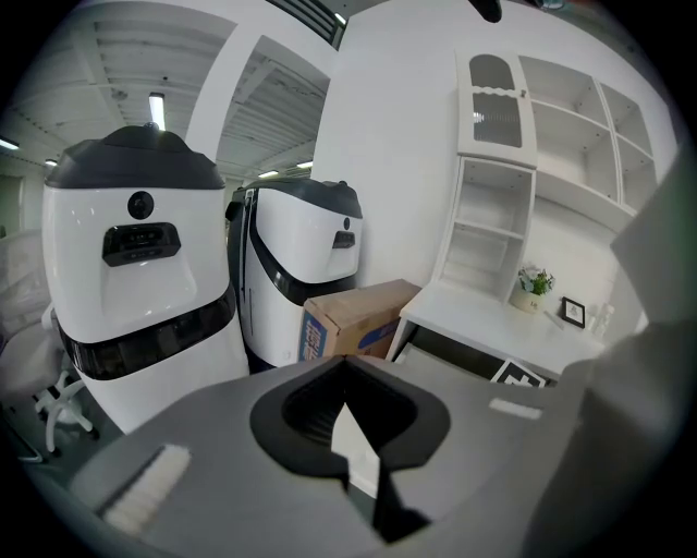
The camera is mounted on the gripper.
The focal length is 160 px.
how far is the spot at pixel x=395, y=242 from the spot at pixel x=247, y=371 in real life
Answer in millimetres.
The Euclidean distance from the spot at pixel x=247, y=371 to the spot at pixel x=395, y=242 measures 953 mm.

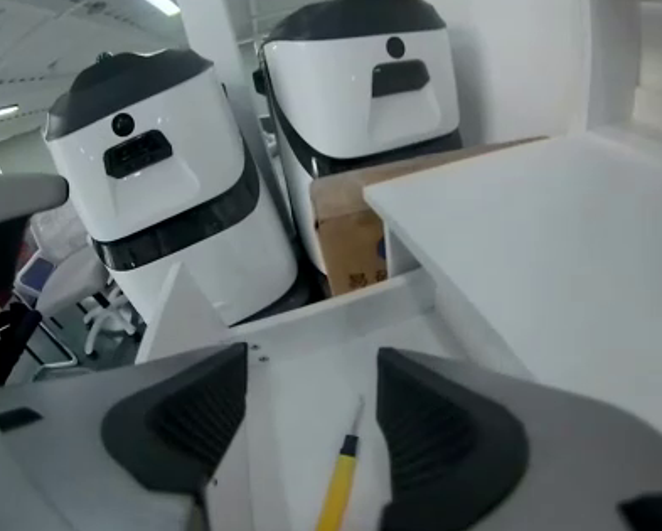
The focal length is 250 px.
how far is the spot at pixel x=272, y=245 from the spot at pixel x=494, y=169 in real life
Answer in millimetres.
The Euclidean distance from the spot at pixel x=494, y=169 to the spot at pixel x=272, y=245 measures 653 mm.

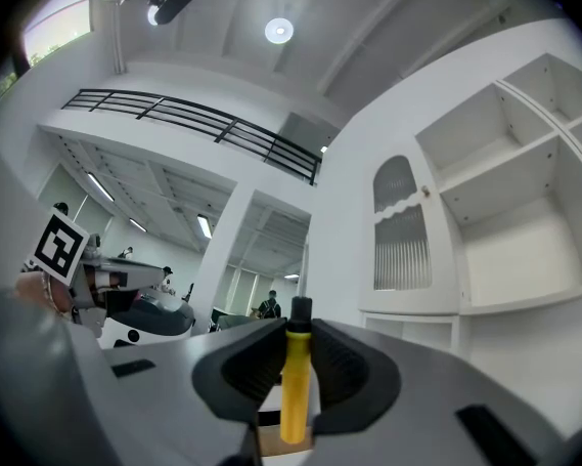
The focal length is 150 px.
how far is the spot at pixel x=316, y=276 from the spot at pixel x=366, y=142 in real life
Answer in millimetres.
The Euclidean distance from the spot at pixel x=366, y=142 to the spot at pixel x=316, y=276 measures 1336 mm.

